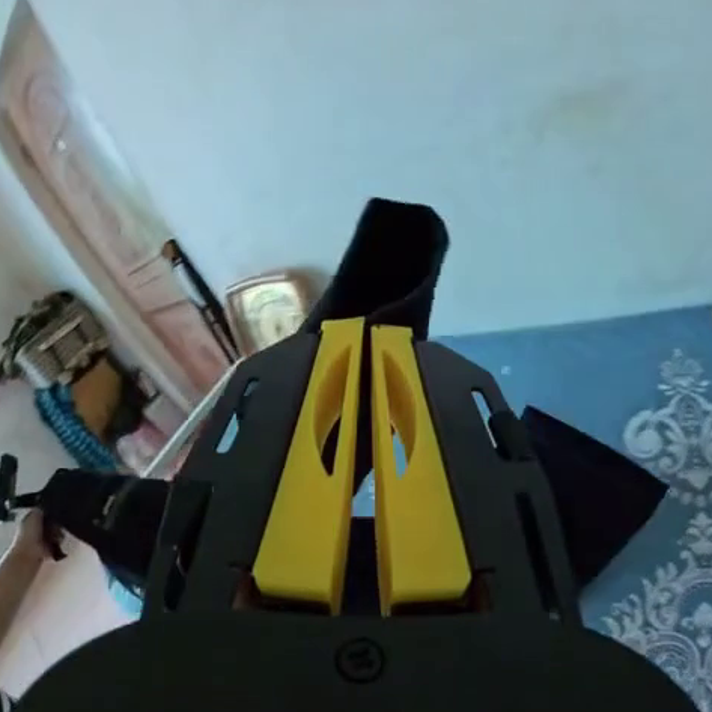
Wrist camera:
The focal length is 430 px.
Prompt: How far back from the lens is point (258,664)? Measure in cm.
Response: Approx. 4.6 centimetres.

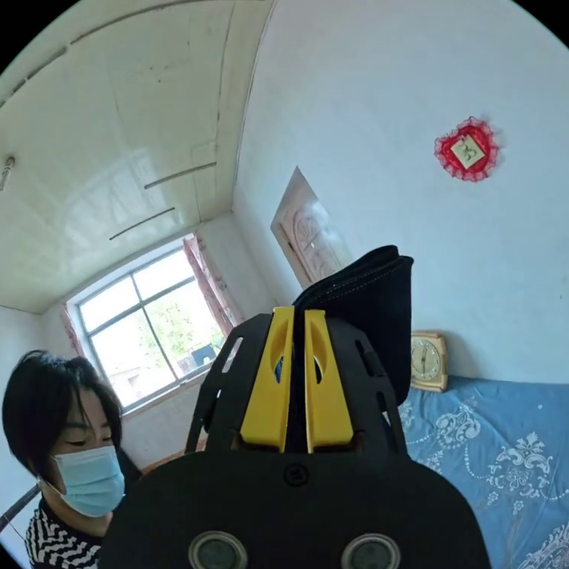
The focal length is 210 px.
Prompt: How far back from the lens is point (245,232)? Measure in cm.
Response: Approx. 352.8 centimetres.

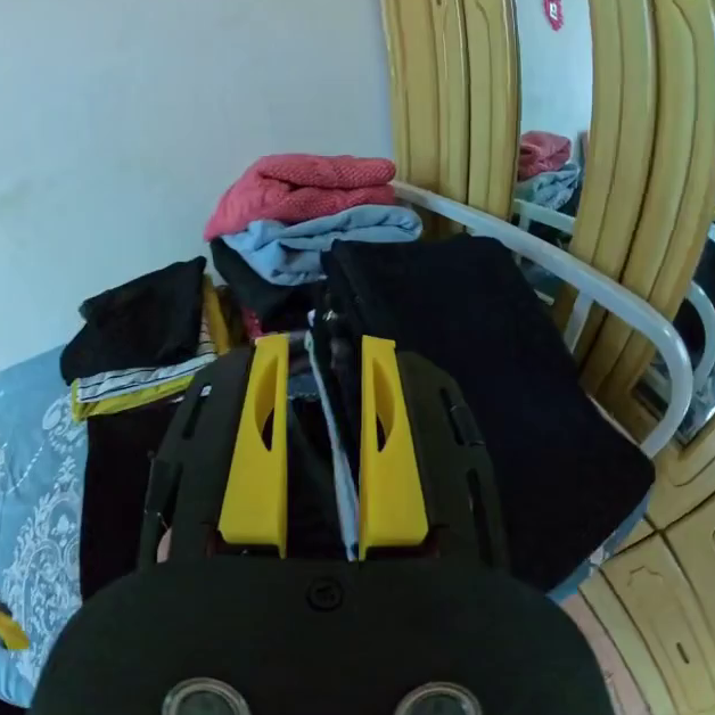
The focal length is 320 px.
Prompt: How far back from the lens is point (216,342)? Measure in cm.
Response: Approx. 45.2 centimetres.

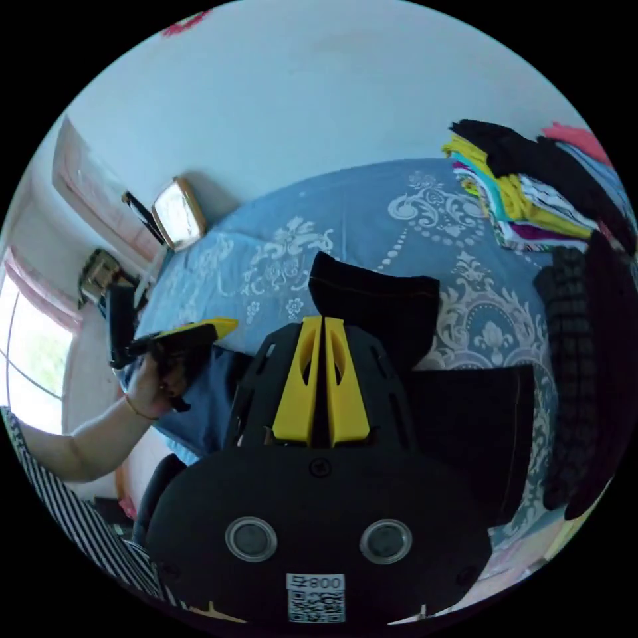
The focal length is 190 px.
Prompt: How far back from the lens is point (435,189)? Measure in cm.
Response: Approx. 37.3 centimetres.

